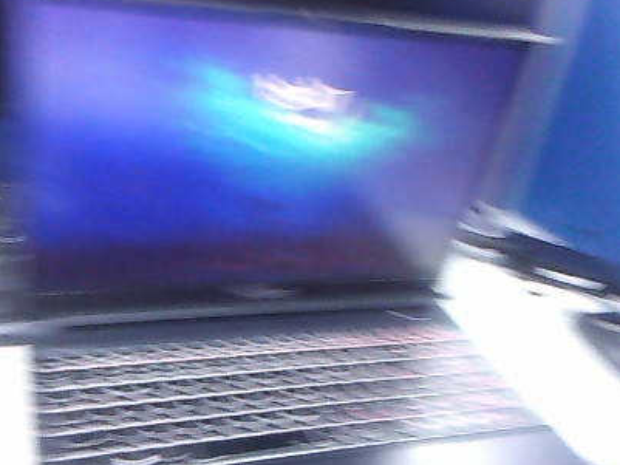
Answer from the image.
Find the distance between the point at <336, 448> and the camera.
~0.440 m
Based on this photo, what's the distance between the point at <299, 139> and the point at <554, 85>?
~0.600 m
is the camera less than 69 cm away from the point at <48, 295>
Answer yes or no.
yes
